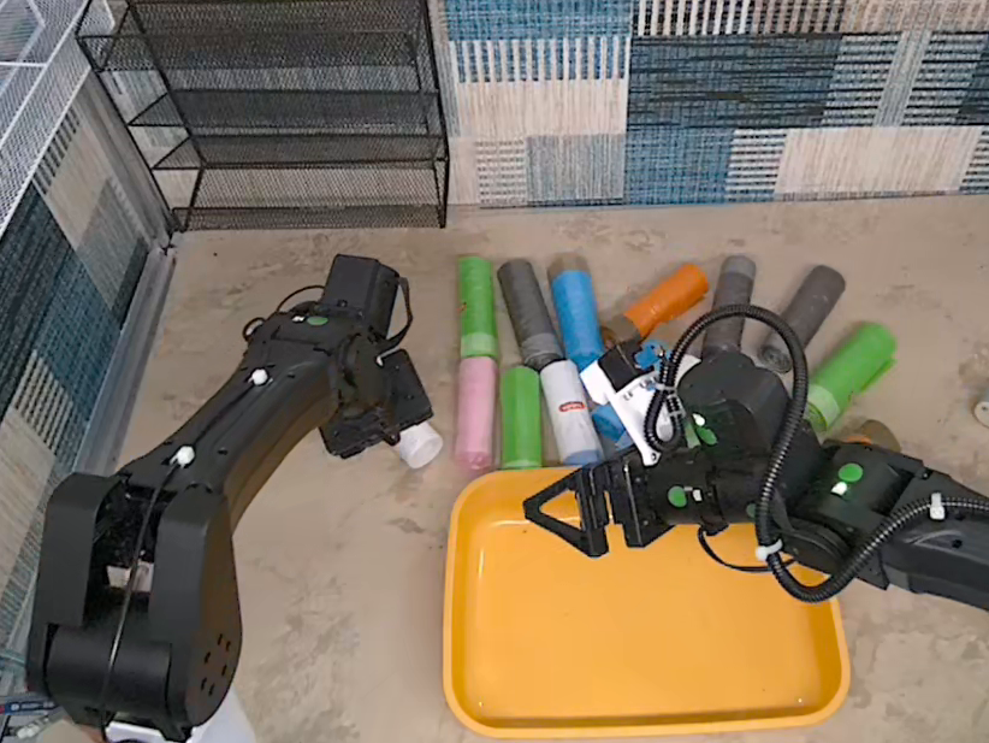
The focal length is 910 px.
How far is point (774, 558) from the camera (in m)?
0.593
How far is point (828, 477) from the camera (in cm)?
60.1
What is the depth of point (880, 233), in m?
1.212
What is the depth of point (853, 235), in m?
1.201
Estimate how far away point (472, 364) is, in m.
1.055
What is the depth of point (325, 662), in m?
0.865
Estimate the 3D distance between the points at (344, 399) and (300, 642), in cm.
33.3
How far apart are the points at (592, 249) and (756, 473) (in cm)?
63.1
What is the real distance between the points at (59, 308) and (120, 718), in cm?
64.9
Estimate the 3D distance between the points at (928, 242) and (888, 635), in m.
0.548
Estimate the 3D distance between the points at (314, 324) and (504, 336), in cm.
42.4
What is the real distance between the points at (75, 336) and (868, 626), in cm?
92.3
